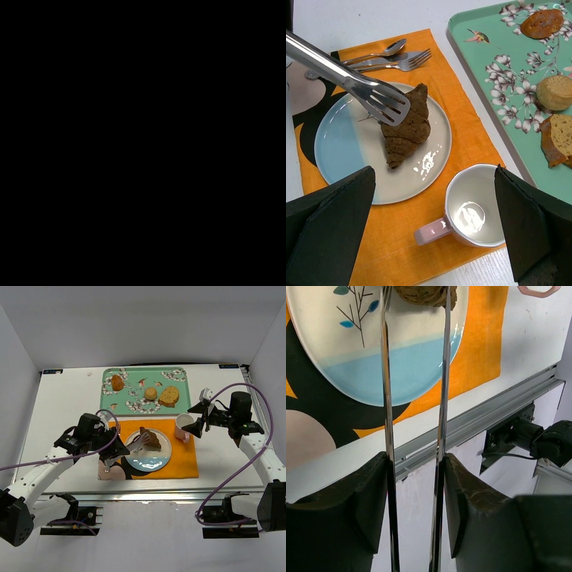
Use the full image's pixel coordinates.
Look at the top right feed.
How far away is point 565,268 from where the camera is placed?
63 millimetres

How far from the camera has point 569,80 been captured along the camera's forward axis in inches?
14.86

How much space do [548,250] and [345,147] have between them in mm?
339

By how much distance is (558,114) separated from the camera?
15.43 inches

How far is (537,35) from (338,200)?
0.513 meters

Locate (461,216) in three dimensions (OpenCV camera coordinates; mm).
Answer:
(44, 100, 311)

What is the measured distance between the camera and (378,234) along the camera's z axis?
31.2cm

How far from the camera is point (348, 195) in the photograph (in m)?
0.109

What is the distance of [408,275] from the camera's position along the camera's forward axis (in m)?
0.290

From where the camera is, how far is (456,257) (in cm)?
29.7

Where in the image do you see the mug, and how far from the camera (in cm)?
[492, 208], 30.6 cm

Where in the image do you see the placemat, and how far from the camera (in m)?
(397, 251), 0.303 m

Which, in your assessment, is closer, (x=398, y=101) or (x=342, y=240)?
(x=342, y=240)

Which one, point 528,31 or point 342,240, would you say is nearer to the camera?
point 342,240

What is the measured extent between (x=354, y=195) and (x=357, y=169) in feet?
0.799

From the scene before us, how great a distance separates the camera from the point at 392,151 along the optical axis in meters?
0.329

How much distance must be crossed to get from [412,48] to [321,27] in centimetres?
19.7

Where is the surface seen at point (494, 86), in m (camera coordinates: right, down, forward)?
(0.121, -0.104, 0.422)

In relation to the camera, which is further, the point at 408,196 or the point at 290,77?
the point at 290,77
